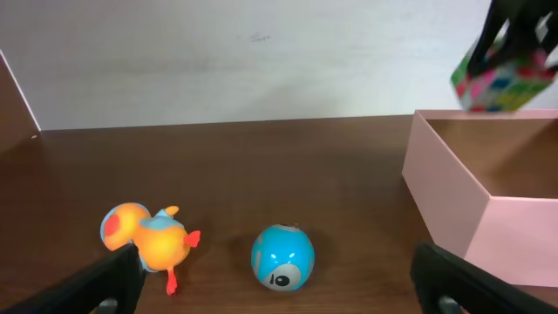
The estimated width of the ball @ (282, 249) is 5.6 cm.
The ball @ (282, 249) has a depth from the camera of 24.4 cm.
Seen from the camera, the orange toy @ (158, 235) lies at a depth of 27.3 cm.
